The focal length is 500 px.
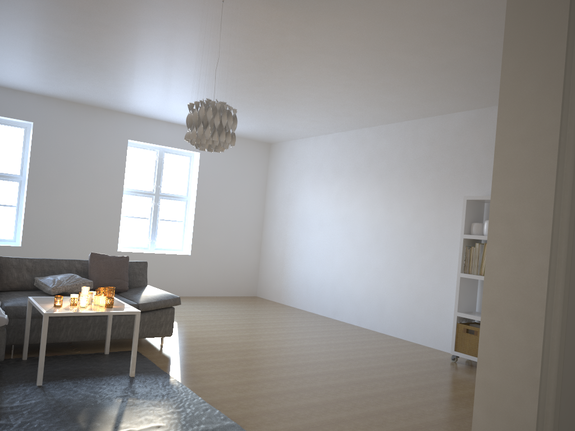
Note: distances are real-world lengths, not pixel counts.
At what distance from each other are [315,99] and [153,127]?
315 cm

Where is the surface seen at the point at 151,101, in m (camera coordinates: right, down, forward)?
(-1.82, -1.63, 6.64)

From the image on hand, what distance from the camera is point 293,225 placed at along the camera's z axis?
8.32 metres

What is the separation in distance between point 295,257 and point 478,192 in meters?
3.45

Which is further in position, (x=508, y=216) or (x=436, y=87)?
(x=436, y=87)

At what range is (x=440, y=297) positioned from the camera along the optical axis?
5.83m

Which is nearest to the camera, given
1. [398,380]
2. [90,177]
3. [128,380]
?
[128,380]

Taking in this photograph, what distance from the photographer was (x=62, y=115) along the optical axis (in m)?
7.05

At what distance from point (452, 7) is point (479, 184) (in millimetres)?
2669

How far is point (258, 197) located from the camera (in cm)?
899

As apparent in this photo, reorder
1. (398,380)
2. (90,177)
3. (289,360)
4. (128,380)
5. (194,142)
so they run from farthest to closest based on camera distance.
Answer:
(90,177)
(289,360)
(398,380)
(128,380)
(194,142)

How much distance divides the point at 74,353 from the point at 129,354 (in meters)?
0.45

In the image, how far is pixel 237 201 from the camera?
8.74 m

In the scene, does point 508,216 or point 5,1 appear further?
point 5,1

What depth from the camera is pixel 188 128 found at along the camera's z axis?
3454 mm

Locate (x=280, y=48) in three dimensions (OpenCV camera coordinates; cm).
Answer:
(-6, -152, 432)

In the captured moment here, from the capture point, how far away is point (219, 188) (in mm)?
8534

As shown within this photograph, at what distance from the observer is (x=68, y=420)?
9.46 ft

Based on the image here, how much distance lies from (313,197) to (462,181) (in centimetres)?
274

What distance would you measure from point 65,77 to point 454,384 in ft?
17.6

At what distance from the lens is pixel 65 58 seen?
16.8 ft

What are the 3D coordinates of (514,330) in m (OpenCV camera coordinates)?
(0.49, 0.23, 1.07)

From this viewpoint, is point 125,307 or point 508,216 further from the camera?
point 125,307
